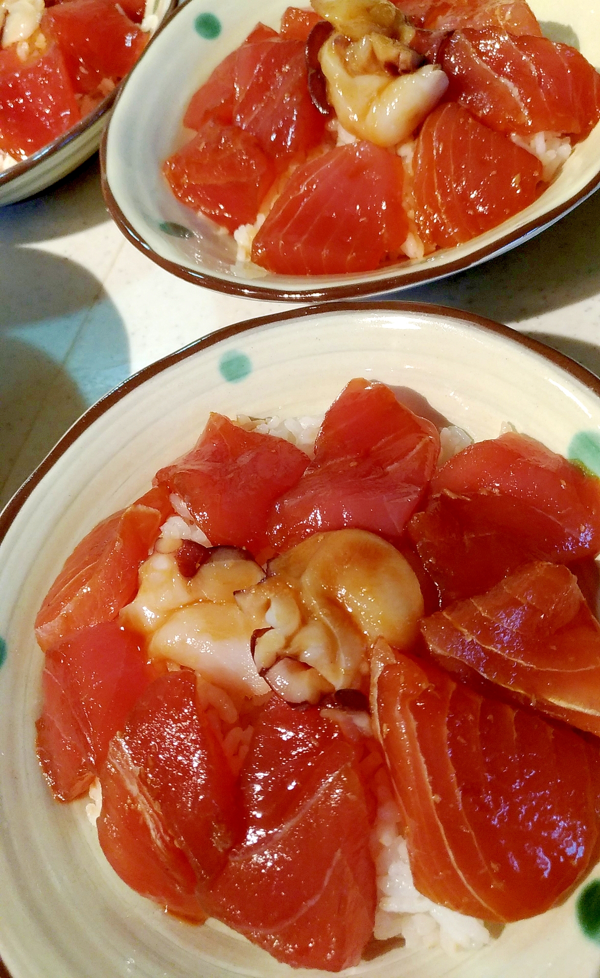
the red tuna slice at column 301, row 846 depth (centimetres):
21
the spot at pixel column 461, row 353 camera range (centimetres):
26
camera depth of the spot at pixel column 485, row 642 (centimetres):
21
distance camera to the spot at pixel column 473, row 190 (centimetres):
30
